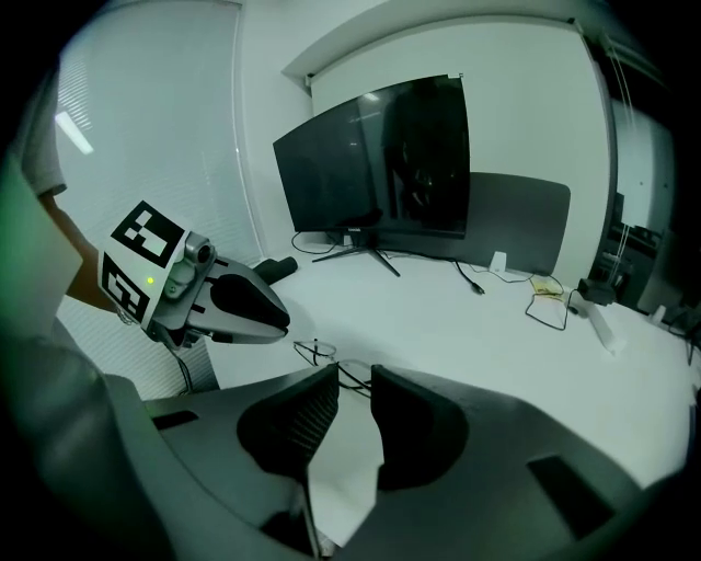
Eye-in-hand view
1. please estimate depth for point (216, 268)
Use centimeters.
15.7 centimeters
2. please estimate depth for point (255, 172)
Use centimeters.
66.6 centimeters
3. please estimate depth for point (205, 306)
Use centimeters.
12.8 centimeters
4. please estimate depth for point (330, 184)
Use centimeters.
47.4 centimeters
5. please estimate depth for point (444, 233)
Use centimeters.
36.9 centimeters
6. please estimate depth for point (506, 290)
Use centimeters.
30.9 centimeters
